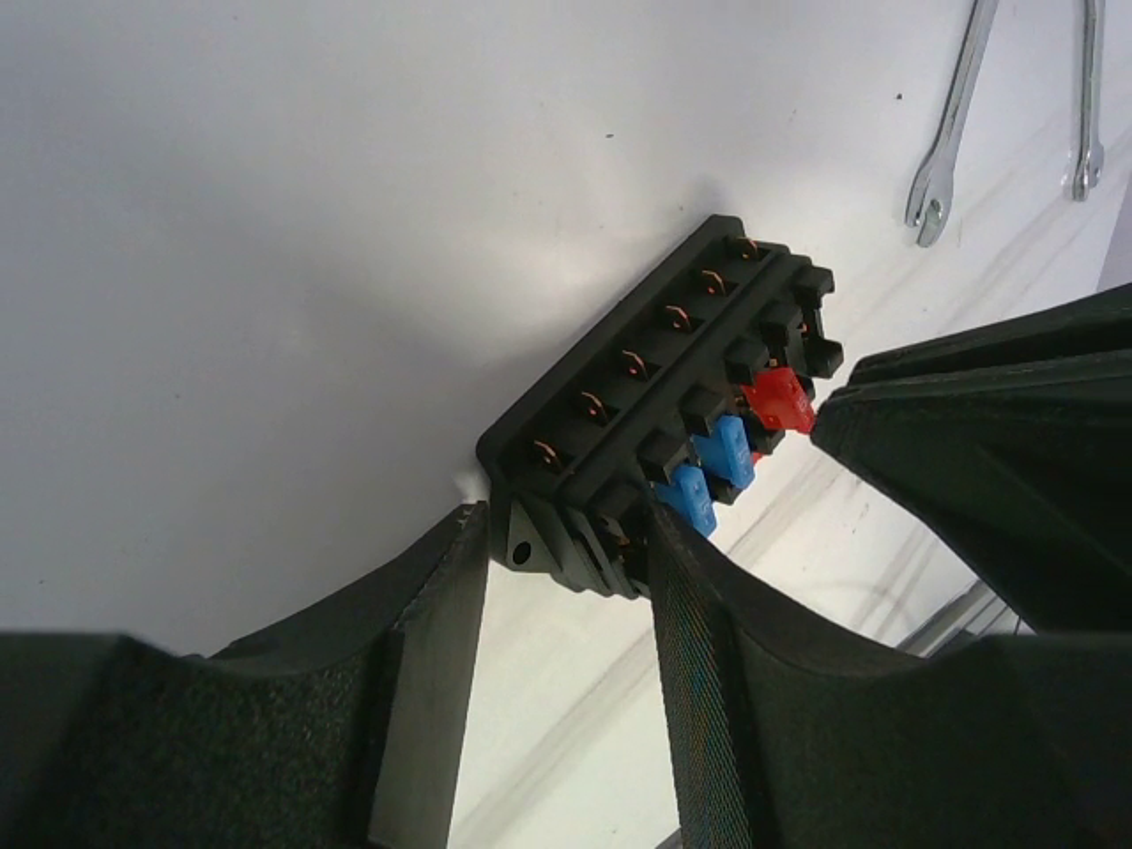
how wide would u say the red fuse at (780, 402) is 11 millimeters
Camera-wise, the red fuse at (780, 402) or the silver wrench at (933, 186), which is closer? the red fuse
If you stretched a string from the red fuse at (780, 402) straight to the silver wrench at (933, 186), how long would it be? 168 millimeters
